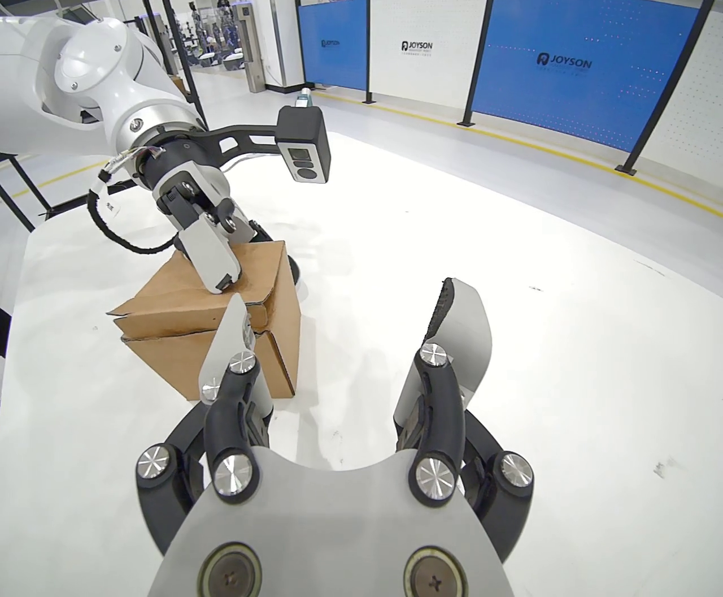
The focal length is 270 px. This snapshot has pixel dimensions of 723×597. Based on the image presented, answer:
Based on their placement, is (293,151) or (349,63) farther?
(349,63)

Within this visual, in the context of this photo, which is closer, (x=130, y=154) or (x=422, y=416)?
(x=422, y=416)

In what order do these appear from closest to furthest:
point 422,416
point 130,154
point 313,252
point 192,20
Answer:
point 422,416
point 130,154
point 313,252
point 192,20

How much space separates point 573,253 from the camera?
0.28 metres

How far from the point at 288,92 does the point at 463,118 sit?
2.30 meters

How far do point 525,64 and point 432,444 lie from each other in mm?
2836

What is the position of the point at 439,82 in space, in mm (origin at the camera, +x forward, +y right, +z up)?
(2335, 857, 1900)

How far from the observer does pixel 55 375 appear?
0.23 meters

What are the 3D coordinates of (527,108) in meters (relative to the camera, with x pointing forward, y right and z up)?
(1.998, 1.446, 1.458)

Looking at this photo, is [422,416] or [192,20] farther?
[192,20]

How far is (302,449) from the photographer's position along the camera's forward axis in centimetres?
17.5

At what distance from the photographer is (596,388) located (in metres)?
0.19

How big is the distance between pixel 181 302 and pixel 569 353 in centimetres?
27.7

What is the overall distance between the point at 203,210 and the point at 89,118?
160 millimetres

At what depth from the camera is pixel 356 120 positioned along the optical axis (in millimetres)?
2602

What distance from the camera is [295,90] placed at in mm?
3408

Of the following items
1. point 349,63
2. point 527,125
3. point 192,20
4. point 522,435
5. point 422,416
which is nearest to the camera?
point 422,416

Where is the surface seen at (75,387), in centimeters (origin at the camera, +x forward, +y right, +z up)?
(21.6, -21.5, -7.4)

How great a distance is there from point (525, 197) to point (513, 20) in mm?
1412

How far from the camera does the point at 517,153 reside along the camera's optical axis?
6.431 feet

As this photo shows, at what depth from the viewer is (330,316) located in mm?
247

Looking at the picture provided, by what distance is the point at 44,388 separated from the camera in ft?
0.71

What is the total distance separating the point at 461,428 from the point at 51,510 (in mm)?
249
